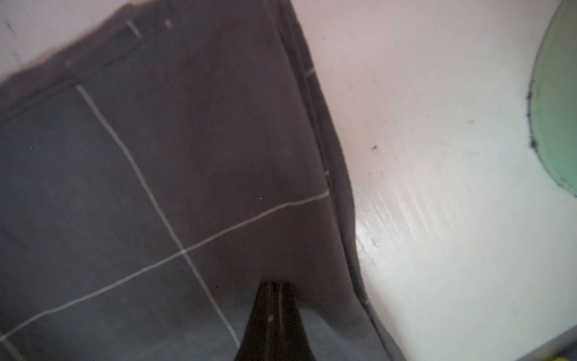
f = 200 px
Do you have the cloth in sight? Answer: yep
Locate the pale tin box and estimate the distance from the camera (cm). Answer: I can't see the pale tin box here.
